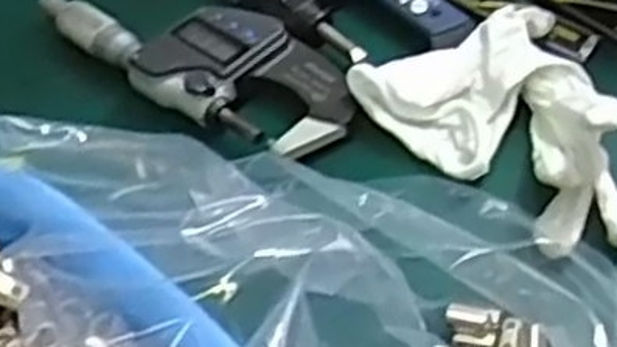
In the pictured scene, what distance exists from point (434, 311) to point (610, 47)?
151 mm

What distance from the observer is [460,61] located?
40.3 cm

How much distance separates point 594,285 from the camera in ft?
1.022

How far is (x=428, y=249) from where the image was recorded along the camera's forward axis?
325 millimetres

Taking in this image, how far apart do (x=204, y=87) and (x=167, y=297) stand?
0.131 m

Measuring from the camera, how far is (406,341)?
32.0 cm

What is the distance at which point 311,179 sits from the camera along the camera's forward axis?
1.146ft

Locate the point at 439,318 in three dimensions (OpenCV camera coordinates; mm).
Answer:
(45, 49, 340)

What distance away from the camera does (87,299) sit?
314mm

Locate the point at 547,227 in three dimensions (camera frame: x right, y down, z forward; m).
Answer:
(0.088, 0.020, 0.357)

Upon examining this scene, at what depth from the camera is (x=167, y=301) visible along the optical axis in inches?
11.94

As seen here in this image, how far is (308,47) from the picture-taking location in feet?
1.419

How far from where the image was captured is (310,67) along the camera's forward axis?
42.5cm

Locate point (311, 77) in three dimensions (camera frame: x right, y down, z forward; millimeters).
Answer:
(2, -41, 421)

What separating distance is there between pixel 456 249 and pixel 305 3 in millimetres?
163
